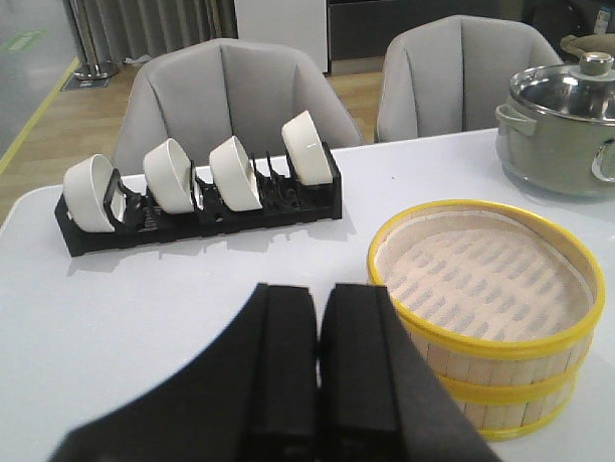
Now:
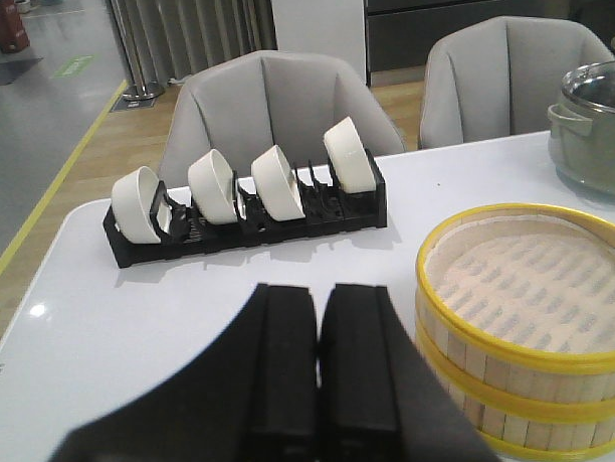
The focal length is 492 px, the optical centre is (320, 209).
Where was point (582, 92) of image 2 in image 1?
[528, 93]
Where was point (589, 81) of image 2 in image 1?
[535, 83]
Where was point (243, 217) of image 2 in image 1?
[200, 207]
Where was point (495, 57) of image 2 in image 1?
[450, 55]
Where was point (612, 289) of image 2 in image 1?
[545, 281]
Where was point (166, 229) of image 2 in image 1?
[120, 218]
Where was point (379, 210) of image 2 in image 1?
[335, 202]
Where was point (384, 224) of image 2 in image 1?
[339, 216]
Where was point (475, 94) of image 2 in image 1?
[431, 90]
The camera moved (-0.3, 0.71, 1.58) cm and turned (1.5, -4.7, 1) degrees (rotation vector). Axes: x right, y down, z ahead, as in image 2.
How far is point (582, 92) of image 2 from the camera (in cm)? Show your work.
Match in image 1: (528, 93)
Lens distortion: small
With the camera's turn undone = (528, 93) rotated by (-1.5, 4.7, -1) degrees = (574, 98)
Shift in x = 574 - 582 = -8 px, too small to triangulate
Depth ≈ 77.6 cm
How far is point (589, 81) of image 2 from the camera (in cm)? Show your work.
Match in image 1: (535, 83)
Lens distortion: small
With the camera's turn undone = (535, 83) rotated by (-1.5, 4.7, -1) degrees = (581, 88)
Shift in x = 581 - 589 = -8 px, too small to triangulate
Depth ≈ 78.6 cm
